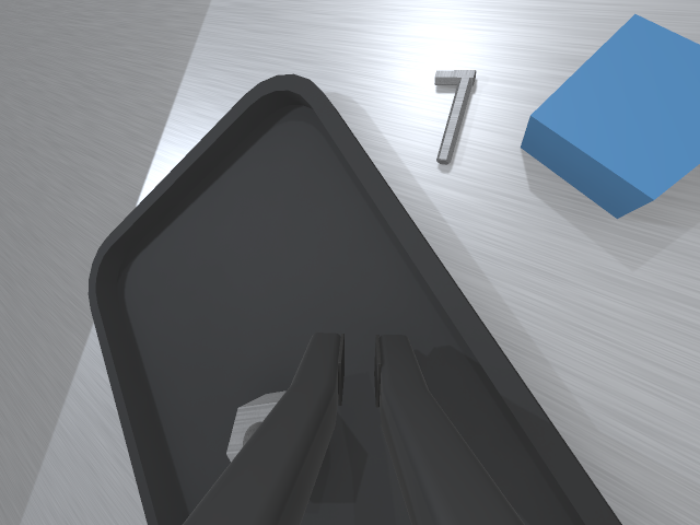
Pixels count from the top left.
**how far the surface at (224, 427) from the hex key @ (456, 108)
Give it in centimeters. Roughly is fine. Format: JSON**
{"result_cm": 17}

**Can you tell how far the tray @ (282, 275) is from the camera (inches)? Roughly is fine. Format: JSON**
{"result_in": 5}

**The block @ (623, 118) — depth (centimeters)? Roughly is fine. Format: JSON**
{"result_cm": 8}

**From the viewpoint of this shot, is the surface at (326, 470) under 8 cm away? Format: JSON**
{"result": false}

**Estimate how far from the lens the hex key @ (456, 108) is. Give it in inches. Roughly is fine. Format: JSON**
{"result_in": 4}

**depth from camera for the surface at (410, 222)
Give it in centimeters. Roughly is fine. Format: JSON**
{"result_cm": 10}

